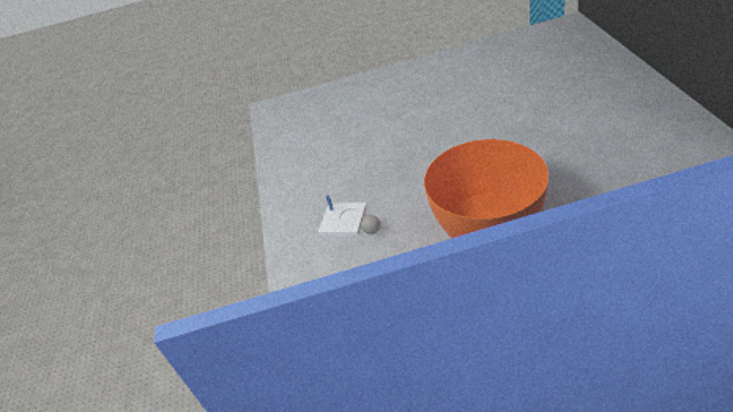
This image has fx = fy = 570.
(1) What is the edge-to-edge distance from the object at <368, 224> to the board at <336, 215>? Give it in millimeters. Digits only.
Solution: 10
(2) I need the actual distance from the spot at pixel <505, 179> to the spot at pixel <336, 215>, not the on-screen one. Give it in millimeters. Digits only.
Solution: 384
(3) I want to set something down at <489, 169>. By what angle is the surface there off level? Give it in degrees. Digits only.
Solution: 73
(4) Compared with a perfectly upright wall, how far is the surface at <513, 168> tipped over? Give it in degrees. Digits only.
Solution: 14
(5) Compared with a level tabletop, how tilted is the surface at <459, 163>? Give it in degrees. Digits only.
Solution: 80
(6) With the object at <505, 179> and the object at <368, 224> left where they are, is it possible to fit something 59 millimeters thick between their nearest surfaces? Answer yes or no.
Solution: yes
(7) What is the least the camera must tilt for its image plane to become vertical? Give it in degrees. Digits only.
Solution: 41
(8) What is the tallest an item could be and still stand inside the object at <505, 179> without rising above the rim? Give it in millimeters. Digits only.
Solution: 124
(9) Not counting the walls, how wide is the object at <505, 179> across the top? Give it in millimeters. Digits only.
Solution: 240
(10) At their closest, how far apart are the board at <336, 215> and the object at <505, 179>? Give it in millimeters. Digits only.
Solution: 173
